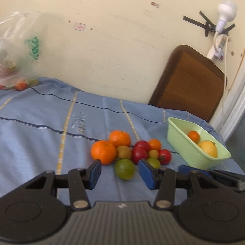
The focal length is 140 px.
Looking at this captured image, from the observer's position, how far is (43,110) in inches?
10.91

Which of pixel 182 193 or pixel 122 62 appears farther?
pixel 122 62

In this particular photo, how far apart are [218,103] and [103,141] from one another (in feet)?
2.25

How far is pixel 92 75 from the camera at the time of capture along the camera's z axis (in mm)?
460

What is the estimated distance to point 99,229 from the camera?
4.2 centimetres

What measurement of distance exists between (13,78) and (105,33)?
1.038ft

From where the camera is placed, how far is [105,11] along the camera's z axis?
13.69 inches

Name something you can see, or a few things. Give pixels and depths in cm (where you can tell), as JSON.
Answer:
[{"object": "clear plastic bag", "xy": [5, 56]}, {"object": "light green basket", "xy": [192, 154], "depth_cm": 28.2}]

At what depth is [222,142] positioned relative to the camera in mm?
532

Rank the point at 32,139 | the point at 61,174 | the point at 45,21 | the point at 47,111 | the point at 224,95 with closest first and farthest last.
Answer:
the point at 61,174 → the point at 32,139 → the point at 47,111 → the point at 45,21 → the point at 224,95

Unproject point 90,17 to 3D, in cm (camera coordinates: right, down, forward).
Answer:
(-10.3, -33.9, 35.0)

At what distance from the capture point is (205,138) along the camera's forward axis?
1.341ft

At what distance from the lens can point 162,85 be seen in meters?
0.50

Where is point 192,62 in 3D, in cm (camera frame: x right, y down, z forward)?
(26.8, -23.6, 46.1)

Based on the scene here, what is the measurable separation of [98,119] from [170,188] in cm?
28.4

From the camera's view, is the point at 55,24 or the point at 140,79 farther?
the point at 140,79

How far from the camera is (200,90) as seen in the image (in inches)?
21.45

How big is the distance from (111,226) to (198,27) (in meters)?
0.65
